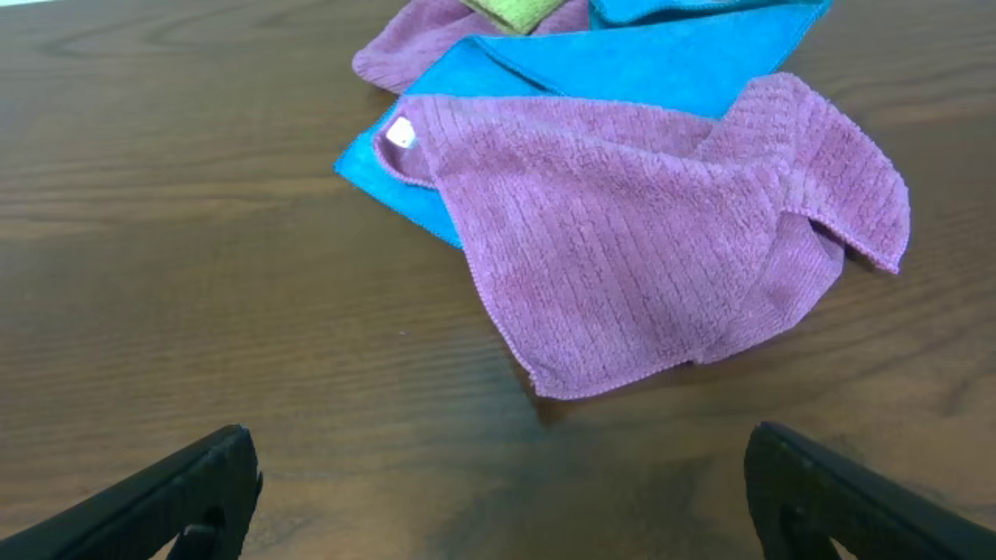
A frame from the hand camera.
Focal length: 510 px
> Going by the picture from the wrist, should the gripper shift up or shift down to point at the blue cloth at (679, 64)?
up
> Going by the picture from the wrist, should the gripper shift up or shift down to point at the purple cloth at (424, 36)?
up
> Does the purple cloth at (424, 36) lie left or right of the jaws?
left
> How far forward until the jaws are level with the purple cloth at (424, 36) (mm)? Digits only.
355
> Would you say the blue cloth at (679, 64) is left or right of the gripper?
right
